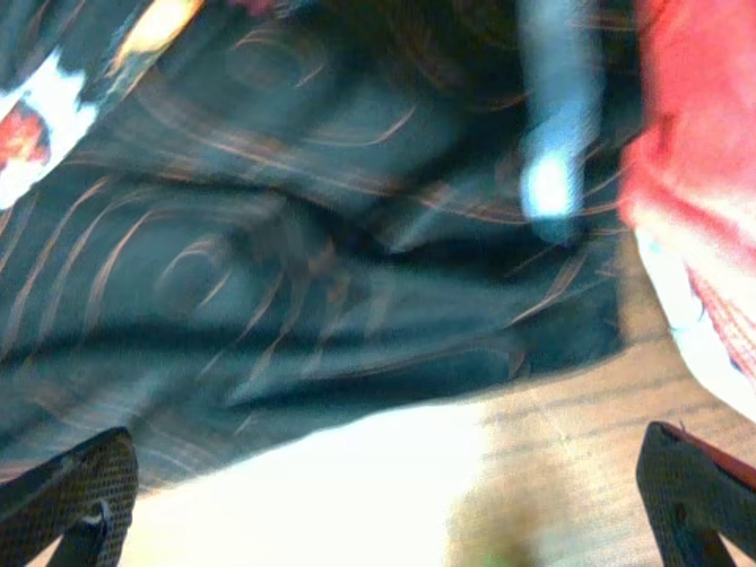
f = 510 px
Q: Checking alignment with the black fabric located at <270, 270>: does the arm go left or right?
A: Left.
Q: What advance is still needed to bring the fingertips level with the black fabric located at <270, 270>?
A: Roughly 106 mm.
